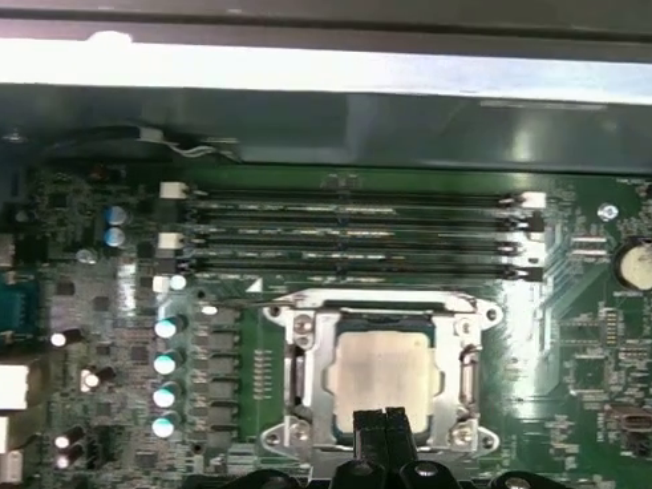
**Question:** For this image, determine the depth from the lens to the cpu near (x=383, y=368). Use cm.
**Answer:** It's roughly 22.2 centimeters from the lens.

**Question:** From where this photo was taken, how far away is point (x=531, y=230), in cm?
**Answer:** The depth is 21.3 centimeters.

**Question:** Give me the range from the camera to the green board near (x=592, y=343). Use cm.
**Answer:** The camera is 22.9 centimeters from the green board near (x=592, y=343).

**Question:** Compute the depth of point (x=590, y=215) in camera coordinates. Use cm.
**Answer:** Close to 22.8 centimeters.

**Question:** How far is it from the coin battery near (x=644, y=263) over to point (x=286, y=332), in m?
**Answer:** It comes to 0.159 meters.

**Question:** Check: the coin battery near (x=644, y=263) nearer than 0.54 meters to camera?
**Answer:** Yes.

